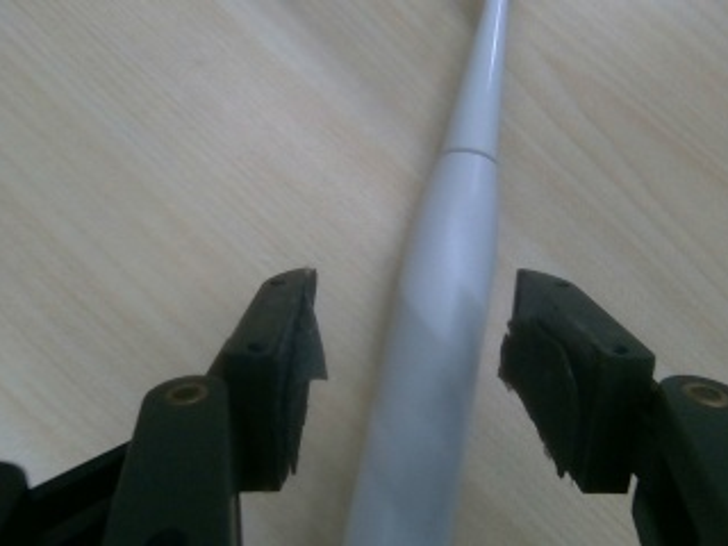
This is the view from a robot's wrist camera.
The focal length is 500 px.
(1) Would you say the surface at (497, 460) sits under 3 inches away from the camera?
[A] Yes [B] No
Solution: B
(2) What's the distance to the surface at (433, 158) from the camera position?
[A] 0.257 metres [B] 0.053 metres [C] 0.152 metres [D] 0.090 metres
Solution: C
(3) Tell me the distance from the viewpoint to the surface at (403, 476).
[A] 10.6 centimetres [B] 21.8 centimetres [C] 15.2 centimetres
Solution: A
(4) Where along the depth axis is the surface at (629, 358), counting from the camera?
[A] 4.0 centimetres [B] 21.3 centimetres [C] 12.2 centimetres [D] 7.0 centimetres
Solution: D
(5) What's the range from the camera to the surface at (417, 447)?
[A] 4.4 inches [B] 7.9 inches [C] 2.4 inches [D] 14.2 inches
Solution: A
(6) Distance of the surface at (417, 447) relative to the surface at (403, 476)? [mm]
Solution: 8 millimetres
